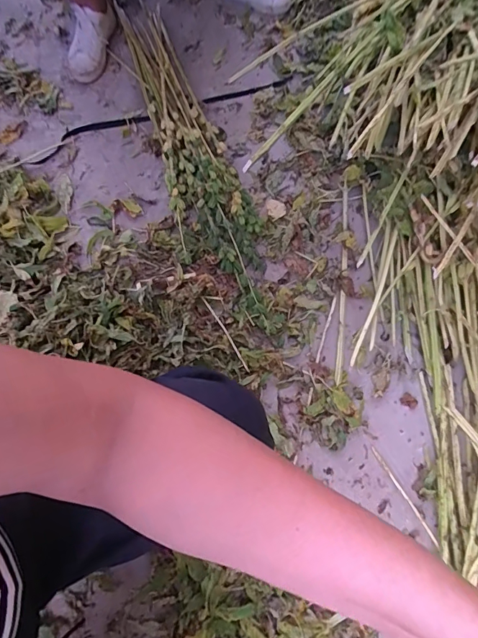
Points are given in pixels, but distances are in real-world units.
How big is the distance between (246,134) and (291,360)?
52.9 cm

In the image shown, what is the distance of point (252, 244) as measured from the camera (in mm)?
836

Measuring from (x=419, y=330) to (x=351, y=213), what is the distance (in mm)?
279

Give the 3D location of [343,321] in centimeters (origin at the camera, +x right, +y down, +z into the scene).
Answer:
(19.8, 0.4, 80.1)

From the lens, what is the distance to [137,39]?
99.8 cm

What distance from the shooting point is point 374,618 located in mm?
224

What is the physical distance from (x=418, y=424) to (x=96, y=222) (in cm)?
73.7

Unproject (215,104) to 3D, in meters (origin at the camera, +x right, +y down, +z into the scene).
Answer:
(-0.055, -0.506, 0.985)

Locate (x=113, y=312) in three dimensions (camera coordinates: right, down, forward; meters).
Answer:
(-0.216, -0.011, 0.722)

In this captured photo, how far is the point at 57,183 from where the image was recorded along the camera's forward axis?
0.890 metres

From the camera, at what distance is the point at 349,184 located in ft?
2.833

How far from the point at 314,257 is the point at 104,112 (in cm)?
63.7

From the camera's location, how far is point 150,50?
3.227ft

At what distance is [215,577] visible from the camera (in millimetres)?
632

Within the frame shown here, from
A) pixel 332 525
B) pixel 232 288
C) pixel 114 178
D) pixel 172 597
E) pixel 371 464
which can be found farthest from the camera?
pixel 114 178

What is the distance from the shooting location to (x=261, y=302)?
0.794 meters

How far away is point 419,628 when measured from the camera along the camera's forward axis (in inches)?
8.24

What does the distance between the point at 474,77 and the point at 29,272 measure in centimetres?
81.2

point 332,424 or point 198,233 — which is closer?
point 332,424

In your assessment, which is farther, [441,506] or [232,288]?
[232,288]

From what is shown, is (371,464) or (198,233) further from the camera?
(198,233)

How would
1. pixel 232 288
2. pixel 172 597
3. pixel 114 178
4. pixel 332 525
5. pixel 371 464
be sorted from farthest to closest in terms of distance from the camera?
pixel 114 178
pixel 232 288
pixel 371 464
pixel 172 597
pixel 332 525

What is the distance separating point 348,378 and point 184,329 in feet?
1.020
